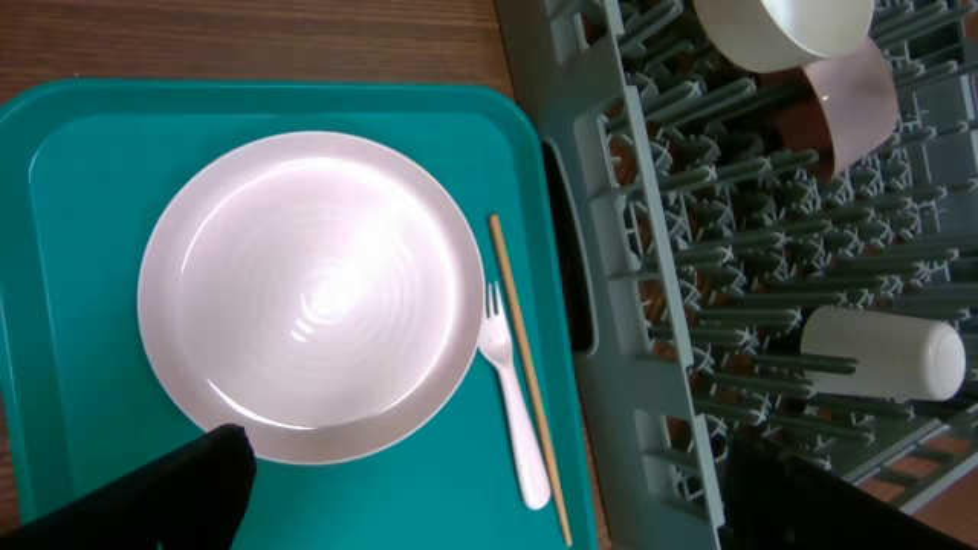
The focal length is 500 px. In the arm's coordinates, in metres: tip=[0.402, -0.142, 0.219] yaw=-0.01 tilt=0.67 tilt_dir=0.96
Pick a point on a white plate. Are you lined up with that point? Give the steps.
White plate: pixel (314, 284)
Going straight down, the gripper lands at: (338, 358)
Gap right in the picture: about -0.014 m
Gap up in the picture: about 0.043 m
Picture right, in the arm's axes = (cos(yaw), sin(yaw)) = (cos(-0.01), sin(-0.01)) = (1.000, -0.010)
Picture up, in the arm's axes = (-sin(yaw), cos(yaw)) = (0.010, 1.000)
Move = gap right * picture right + gap up * picture up = -0.014 * (1.000, -0.010) + 0.043 * (0.010, 1.000) = (-0.014, 0.043) m
Target = tip + move = (0.402, -0.142) + (-0.014, 0.043) = (0.388, -0.099) m
Distance to move = sqrt((-0.014)^2 + 0.043^2) = 0.045 m
Lined up (within 0.02 m)? 0.045 >= 0.02, so no
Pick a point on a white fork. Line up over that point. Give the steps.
White fork: pixel (494, 335)
Going straight down, the gripper lands at: (338, 358)
Gap right in the picture: about 0.099 m
Gap up in the picture: about 0.013 m
Picture right, in the arm's axes = (cos(yaw), sin(yaw)) = (cos(-0.01), sin(-0.01)) = (1.000, -0.010)
Picture up, in the arm's axes = (-sin(yaw), cos(yaw)) = (0.010, 1.000)
Move = gap right * picture right + gap up * picture up = 0.099 * (1.000, -0.010) + 0.013 * (0.010, 1.000) = (0.099, 0.012) m
Target = tip + move = (0.402, -0.142) + (0.099, 0.012) = (0.501, -0.130) m
Distance to move = sqrt(0.099^2 + 0.012^2) = 0.100 m
Already lined up (within 0.02 m)? 0.100 >= 0.02, so no
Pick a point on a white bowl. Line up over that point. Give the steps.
White bowl: pixel (772, 35)
Going straight down, the gripper lands at: (338, 358)
Gap right in the picture: about 0.208 m
Gap up in the picture: about 0.182 m
Picture right, in the arm's axes = (cos(yaw), sin(yaw)) = (cos(-0.01), sin(-0.01)) = (1.000, -0.010)
Picture up, in the arm's axes = (-sin(yaw), cos(yaw)) = (0.010, 1.000)
Move = gap right * picture right + gap up * picture up = 0.208 * (1.000, -0.010) + 0.182 * (0.010, 1.000) = (0.210, 0.180) m
Target = tip + move = (0.402, -0.142) + (0.210, 0.180) = (0.612, 0.038) m
Distance to move = sqrt(0.210^2 + 0.180^2) = 0.277 m
Already lined up (within 0.02 m)? 0.277 >= 0.02, so no
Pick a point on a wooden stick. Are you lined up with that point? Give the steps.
Wooden stick: pixel (494, 219)
Going straight down, the gripper lands at: (338, 358)
Gap right in the picture: about 0.099 m
Gap up in the picture: about 0.091 m
Picture right, in the arm's axes = (cos(yaw), sin(yaw)) = (cos(-0.01), sin(-0.01)) = (1.000, -0.010)
Picture up, in the arm's axes = (-sin(yaw), cos(yaw)) = (0.010, 1.000)
Move = gap right * picture right + gap up * picture up = 0.099 * (1.000, -0.010) + 0.091 * (0.010, 1.000) = (0.100, 0.090) m
Target = tip + move = (0.402, -0.142) + (0.100, 0.090) = (0.502, -0.052) m
Distance to move = sqrt(0.100^2 + 0.090^2) = 0.135 m
Lined up (within 0.02 m)? 0.135 >= 0.02, so no
